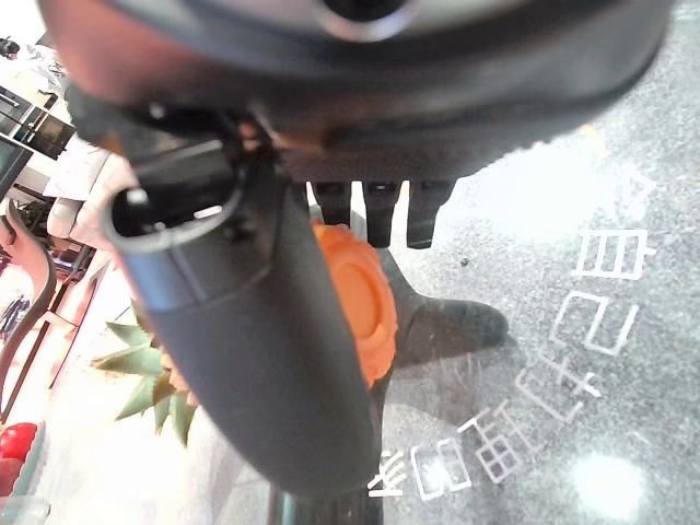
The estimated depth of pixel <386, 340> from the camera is 0.125 m.
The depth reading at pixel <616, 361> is 0.103 m.
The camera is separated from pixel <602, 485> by 0.094 m.
